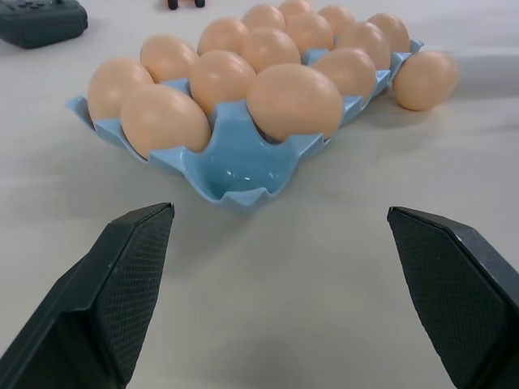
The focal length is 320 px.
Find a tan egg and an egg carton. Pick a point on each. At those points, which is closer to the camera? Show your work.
Tan egg: at (426, 80), depth ≈ 20.2 cm
Egg carton: at (242, 169), depth ≈ 15.0 cm
Compare the depths: 15.0 < 20.2
Closer to the camera: egg carton
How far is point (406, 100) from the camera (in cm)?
21.4
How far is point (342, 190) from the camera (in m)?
0.16
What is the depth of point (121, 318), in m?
0.07
